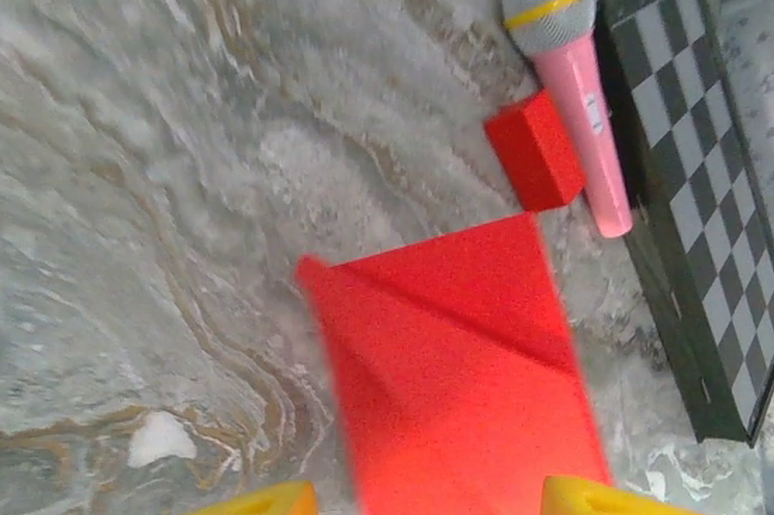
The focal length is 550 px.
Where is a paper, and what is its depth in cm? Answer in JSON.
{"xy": [453, 370], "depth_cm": 19.0}
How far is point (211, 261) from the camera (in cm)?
20.2
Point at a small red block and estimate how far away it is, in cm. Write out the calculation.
Location: (535, 149)
Endpoints: (513, 104), (562, 205)
Apparent size = sqrt((562 - 513)**2 + (205 - 104)**2) = 112 px
Physical size ~ 6.2 cm
Distance = focal length * physical size / apparent size = 550 * 6.2 / 112 = 30.4 cm
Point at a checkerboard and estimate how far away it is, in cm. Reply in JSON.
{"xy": [707, 201], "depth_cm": 41.7}
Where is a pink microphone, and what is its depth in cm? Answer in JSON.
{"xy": [580, 89], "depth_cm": 32.5}
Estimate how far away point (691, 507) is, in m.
0.452
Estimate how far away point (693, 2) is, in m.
0.431
